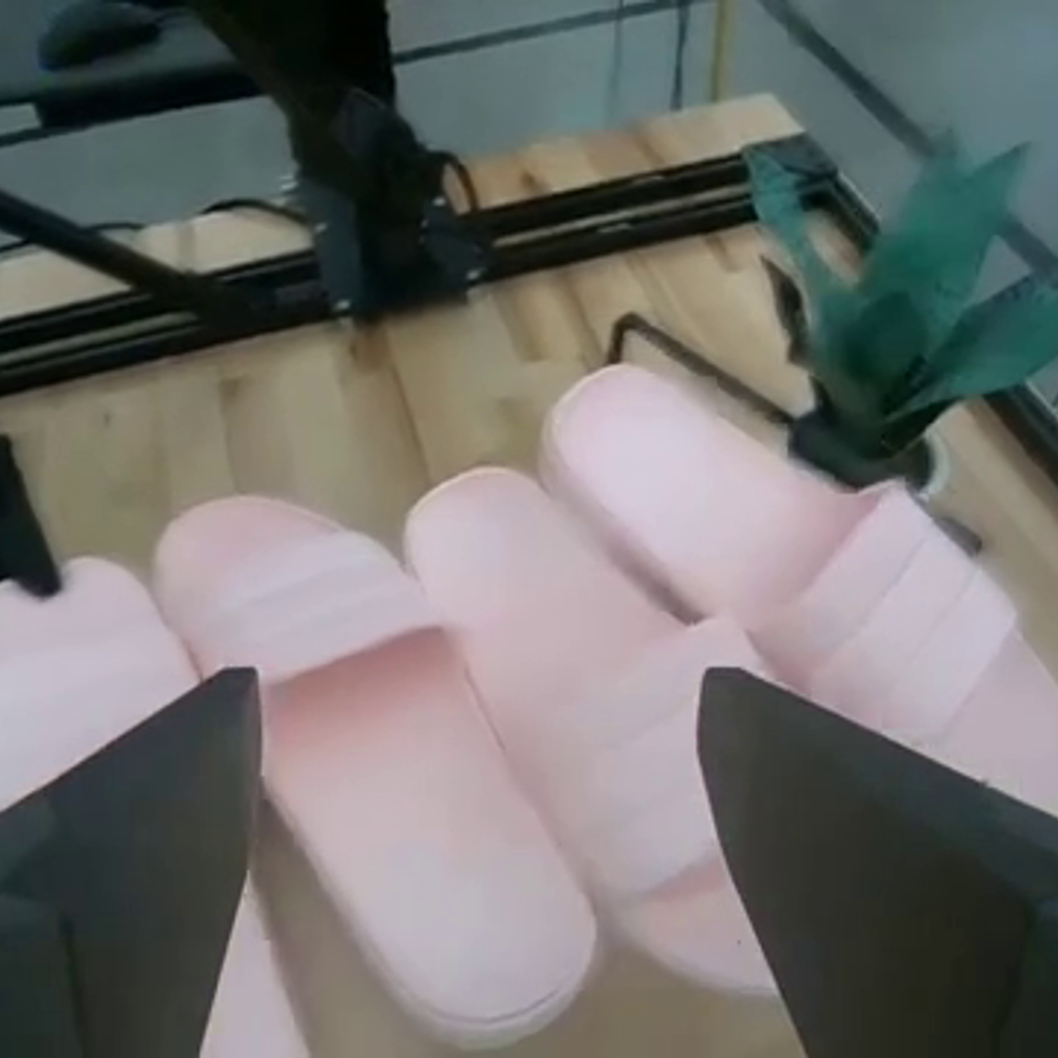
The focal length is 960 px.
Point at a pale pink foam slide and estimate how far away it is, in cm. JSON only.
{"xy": [289, 601], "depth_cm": 38.5}
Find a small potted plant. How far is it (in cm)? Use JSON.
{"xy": [903, 351], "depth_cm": 48.3}
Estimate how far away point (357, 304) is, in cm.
77.2
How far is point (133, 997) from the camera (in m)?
0.07
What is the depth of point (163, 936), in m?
0.07
